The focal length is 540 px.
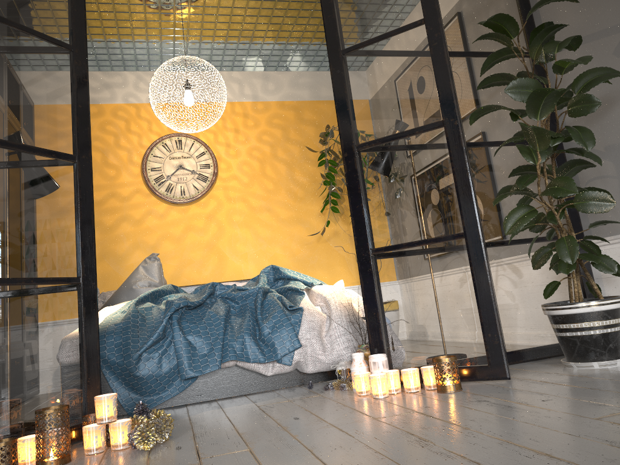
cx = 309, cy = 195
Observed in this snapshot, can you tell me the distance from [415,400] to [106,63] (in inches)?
173

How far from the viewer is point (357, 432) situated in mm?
1756

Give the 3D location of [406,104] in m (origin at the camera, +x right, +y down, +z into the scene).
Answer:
(0.49, -0.47, 2.72)

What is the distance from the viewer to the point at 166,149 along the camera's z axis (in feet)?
17.3

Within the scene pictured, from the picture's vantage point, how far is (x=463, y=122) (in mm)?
3101

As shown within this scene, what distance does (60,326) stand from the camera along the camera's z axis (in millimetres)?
2208

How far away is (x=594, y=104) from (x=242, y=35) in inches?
135

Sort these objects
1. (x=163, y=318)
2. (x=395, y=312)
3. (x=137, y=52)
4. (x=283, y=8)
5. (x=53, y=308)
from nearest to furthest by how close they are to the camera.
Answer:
(x=53, y=308)
(x=395, y=312)
(x=163, y=318)
(x=283, y=8)
(x=137, y=52)

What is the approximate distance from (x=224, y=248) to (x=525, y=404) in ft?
12.2

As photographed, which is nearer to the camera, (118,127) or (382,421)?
(382,421)

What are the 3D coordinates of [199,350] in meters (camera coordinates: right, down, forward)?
(-0.58, 0.81, 2.81)

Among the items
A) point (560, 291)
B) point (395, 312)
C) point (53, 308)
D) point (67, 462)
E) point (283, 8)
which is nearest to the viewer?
point (67, 462)

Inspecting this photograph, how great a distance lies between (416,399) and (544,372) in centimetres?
69

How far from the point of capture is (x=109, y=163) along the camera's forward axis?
16.9ft

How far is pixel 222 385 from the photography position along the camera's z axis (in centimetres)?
290

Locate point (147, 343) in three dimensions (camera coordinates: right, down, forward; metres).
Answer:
(-0.83, 0.75, 2.72)

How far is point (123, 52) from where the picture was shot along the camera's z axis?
198 inches

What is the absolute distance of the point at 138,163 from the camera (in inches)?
205

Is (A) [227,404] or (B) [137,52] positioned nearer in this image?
(A) [227,404]

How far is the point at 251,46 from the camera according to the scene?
522 cm

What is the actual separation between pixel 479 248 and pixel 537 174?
16.7 inches

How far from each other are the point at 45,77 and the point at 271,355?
69.3 inches
